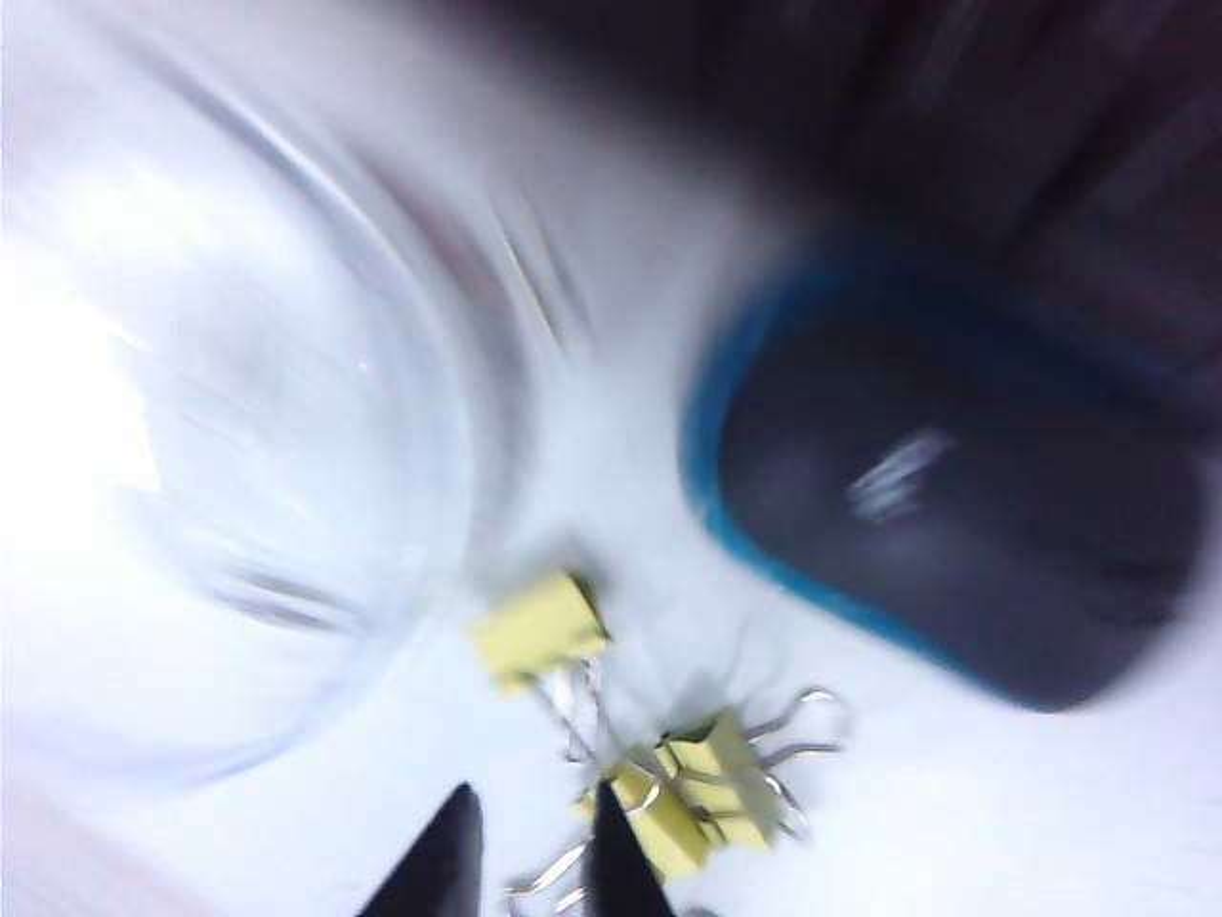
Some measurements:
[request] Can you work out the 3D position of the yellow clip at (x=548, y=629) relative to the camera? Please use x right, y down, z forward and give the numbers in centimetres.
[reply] [-1.5, 3.5, 17.4]
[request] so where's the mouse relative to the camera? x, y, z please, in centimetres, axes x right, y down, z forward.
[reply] [4.6, 0.3, 12.4]
